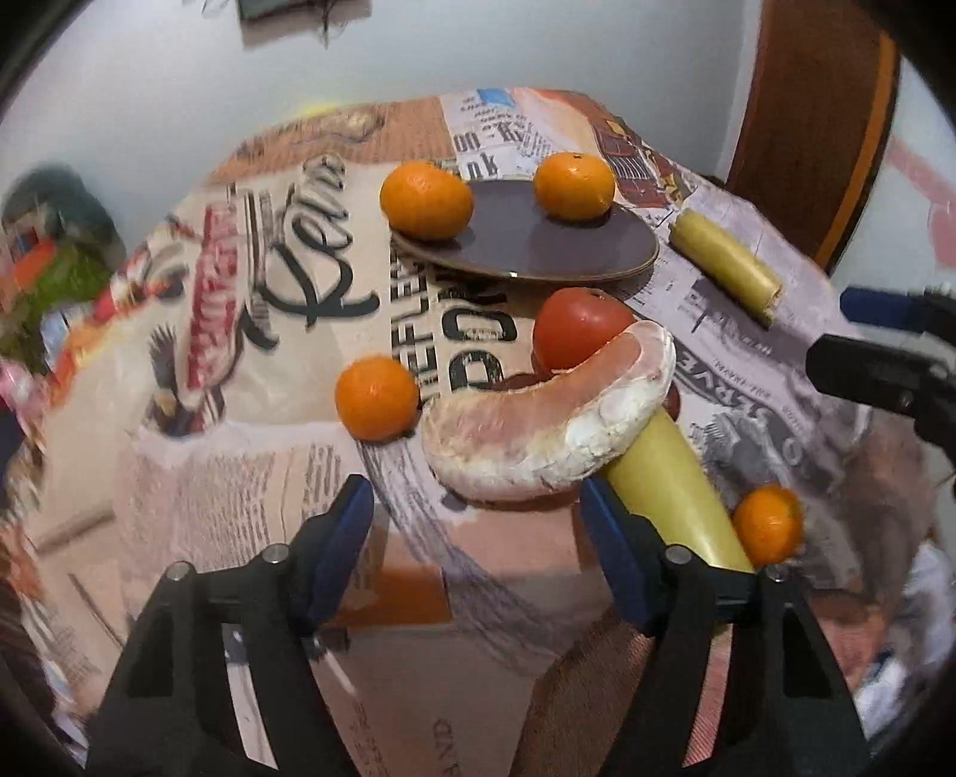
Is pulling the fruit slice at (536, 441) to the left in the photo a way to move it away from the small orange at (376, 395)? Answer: No.
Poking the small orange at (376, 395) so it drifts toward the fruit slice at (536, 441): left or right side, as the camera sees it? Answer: Left.
